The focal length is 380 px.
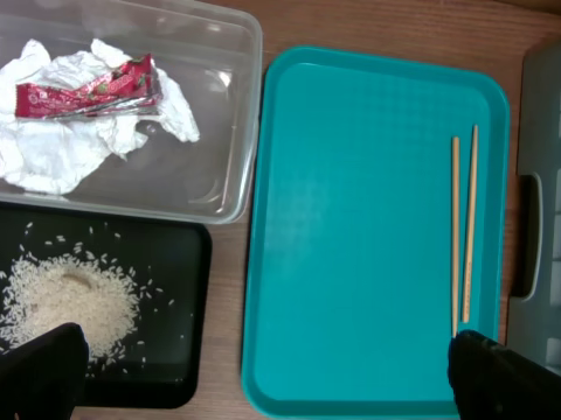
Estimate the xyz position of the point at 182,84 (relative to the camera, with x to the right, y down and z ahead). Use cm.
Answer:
(-10.7, -13.7, 41.1)

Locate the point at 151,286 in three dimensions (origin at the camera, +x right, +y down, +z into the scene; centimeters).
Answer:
(-13.8, 8.1, 40.0)

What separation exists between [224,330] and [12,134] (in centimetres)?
29.2

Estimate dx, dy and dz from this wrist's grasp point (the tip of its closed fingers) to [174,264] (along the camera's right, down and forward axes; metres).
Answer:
(-0.111, 0.024, 0.310)

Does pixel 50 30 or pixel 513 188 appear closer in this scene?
pixel 50 30

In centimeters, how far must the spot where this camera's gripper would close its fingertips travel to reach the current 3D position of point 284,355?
35.3

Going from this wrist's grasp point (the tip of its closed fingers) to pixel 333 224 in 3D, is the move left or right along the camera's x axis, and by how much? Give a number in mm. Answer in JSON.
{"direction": "right", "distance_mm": 64}

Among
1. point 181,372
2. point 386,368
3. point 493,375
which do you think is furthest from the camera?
point 386,368

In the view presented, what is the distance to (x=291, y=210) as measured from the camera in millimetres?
432

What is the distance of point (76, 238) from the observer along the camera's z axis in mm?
388

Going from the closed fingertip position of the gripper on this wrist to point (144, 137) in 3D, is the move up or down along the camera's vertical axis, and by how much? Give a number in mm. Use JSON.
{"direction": "up", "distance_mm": 109}

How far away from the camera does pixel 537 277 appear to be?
17.52 inches

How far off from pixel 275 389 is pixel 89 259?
0.24 metres

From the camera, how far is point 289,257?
0.43 metres

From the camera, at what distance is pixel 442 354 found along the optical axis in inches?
18.07

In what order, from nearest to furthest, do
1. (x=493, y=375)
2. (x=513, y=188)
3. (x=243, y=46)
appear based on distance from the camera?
(x=493, y=375)
(x=243, y=46)
(x=513, y=188)

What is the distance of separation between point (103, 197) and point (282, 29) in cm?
27.6

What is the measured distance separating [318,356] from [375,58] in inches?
13.76

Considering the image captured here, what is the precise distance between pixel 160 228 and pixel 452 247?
1.132 feet

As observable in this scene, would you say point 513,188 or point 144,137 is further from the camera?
point 513,188

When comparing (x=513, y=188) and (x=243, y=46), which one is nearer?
(x=243, y=46)

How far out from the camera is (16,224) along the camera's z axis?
1.239 ft

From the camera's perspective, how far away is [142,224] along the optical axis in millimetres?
401

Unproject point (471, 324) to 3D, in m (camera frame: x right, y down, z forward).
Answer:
(0.234, 0.141, 0.467)

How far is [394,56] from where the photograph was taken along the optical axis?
1.521ft

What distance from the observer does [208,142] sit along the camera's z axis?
416mm

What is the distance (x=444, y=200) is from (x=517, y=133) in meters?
0.14
